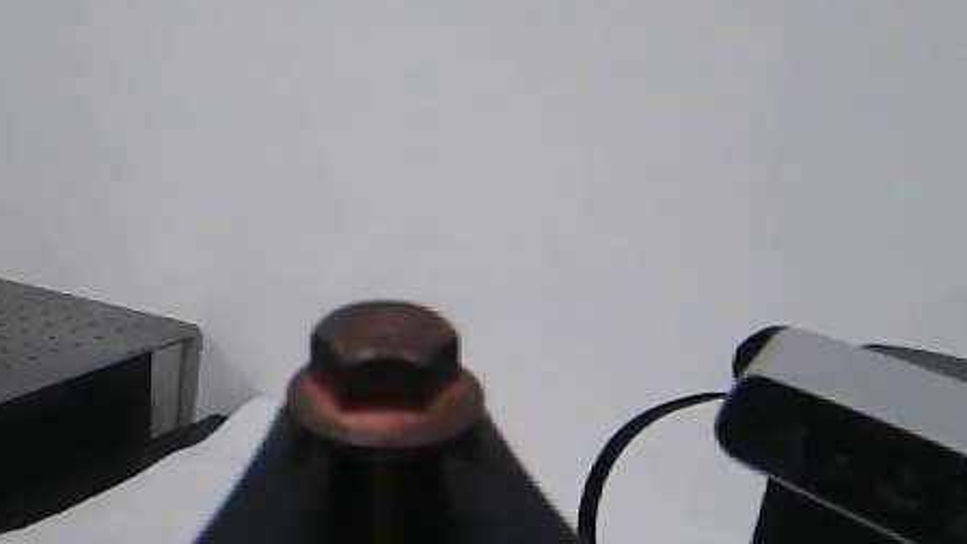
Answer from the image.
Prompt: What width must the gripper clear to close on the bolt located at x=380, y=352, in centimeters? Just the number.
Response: 1.5

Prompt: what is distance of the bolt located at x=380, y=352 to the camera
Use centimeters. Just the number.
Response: 10.5

